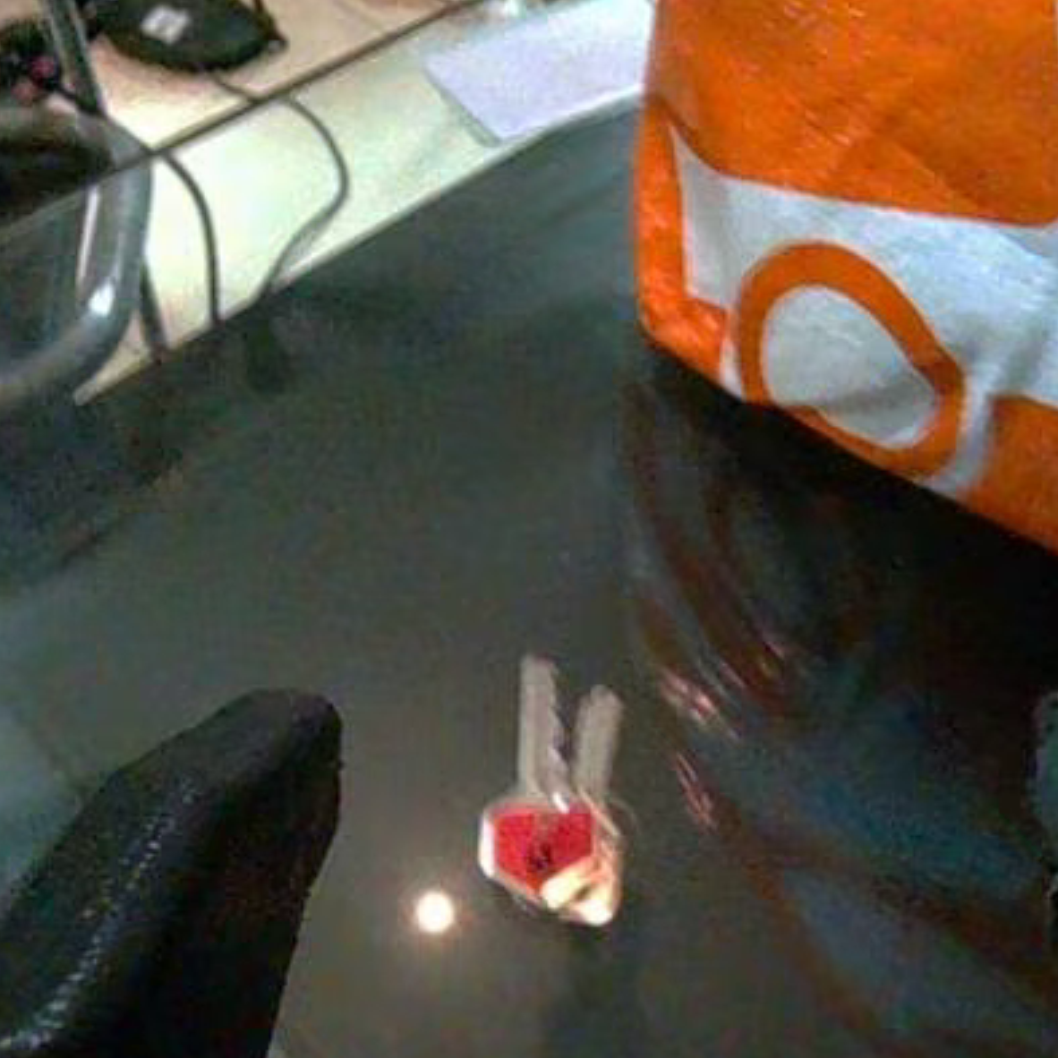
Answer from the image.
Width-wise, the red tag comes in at 1.8 centimeters.
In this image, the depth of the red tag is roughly 20.4 centimeters.
